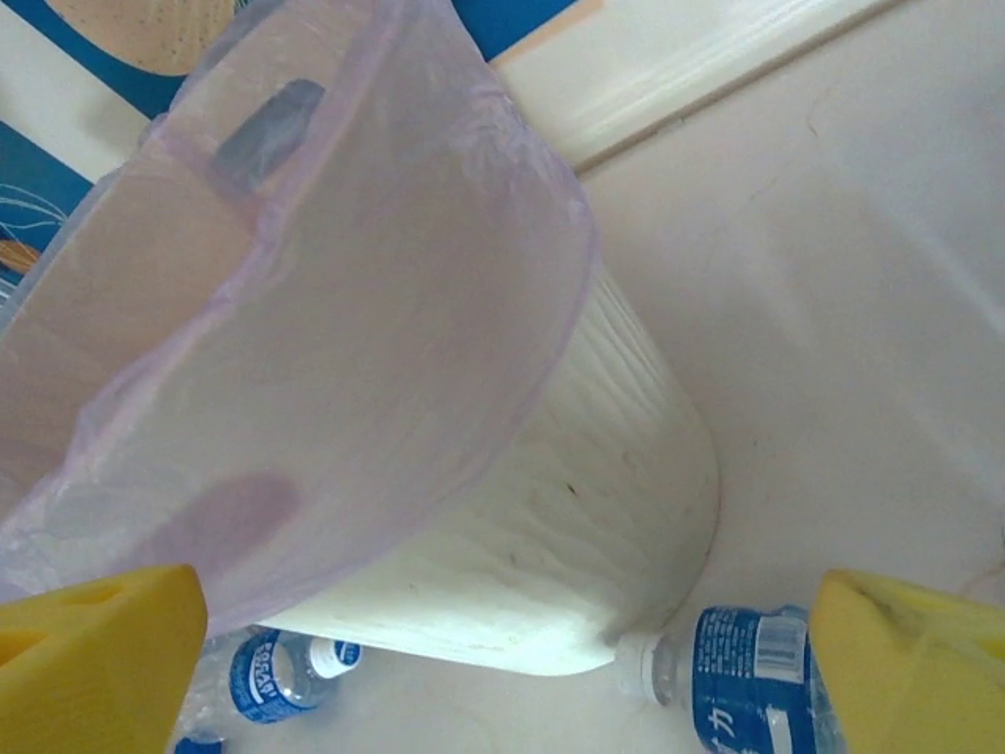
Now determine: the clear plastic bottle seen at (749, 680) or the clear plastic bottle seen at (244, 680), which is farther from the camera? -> the clear plastic bottle seen at (244, 680)
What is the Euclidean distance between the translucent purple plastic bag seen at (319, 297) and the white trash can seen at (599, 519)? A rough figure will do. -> approximately 16 cm
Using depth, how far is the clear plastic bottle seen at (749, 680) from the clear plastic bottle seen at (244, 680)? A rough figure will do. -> approximately 34 cm
